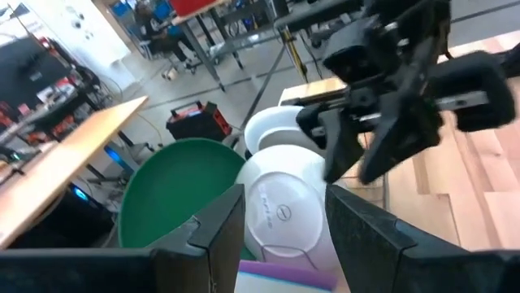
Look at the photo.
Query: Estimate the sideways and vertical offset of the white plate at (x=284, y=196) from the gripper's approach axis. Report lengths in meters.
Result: right 0.023; down 0.146
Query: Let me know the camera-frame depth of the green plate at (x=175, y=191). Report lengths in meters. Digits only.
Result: 0.430
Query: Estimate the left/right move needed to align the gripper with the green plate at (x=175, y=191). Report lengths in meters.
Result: left 0.153
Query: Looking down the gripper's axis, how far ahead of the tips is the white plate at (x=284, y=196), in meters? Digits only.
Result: 0.250
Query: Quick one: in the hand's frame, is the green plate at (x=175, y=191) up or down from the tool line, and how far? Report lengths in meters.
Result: down 0.157
